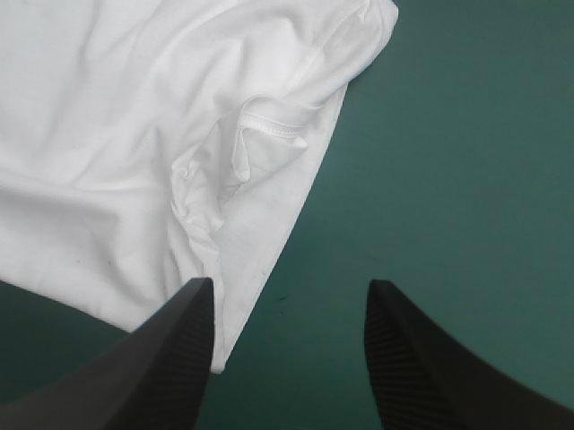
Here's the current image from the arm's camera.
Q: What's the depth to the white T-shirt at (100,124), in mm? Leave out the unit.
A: 284
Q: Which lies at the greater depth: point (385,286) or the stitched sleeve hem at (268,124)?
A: stitched sleeve hem at (268,124)
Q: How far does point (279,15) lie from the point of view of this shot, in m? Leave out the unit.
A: 0.297
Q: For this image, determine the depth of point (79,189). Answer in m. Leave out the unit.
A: 0.279
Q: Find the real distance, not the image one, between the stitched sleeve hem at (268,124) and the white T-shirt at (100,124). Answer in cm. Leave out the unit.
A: 10.9
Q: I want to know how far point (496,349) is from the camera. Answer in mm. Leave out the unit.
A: 305
